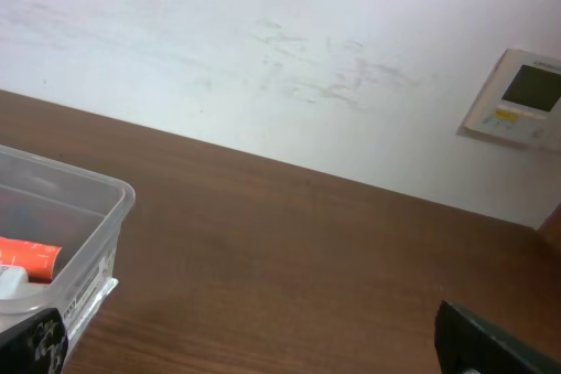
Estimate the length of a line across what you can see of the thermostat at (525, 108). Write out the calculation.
Physical size ≈ 13.3 cm
Edges: (516, 142), (540, 56)
Size in pixels = √((540 − 516)² + (142 − 56)²) = 89 px
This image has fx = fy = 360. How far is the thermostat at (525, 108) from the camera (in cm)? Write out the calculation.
Distance from the camera = focal length × physical size / size in pixels = 360 × 13.3 / 89 = 53.8 cm
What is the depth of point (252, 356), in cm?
28.4
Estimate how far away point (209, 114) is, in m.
0.60
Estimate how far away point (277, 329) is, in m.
0.31
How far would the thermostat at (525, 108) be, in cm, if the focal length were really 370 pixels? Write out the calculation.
Distance from the camera = focal length × physical size / size in pixels = 370 × 13.3 / 89 = 55.3 cm
